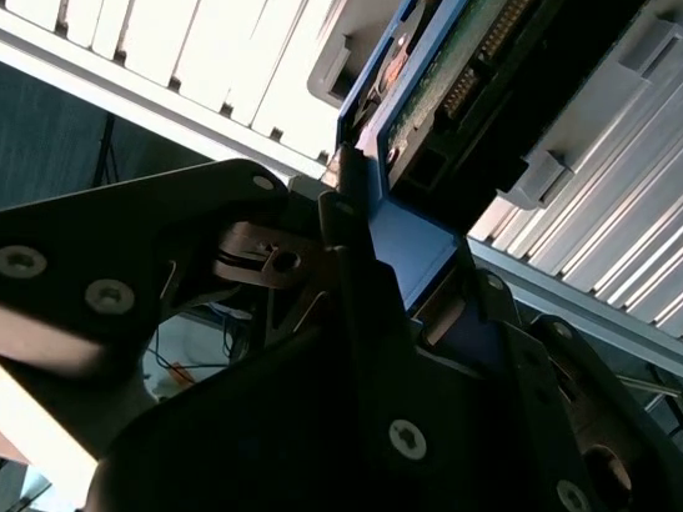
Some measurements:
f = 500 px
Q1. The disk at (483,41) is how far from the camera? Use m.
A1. 0.106

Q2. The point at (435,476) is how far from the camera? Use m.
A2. 0.064

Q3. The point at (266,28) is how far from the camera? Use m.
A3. 0.328

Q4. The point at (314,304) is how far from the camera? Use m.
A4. 0.096

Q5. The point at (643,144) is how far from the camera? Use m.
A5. 0.367

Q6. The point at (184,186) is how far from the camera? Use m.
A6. 0.098

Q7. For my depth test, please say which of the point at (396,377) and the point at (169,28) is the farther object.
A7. point at (169,28)

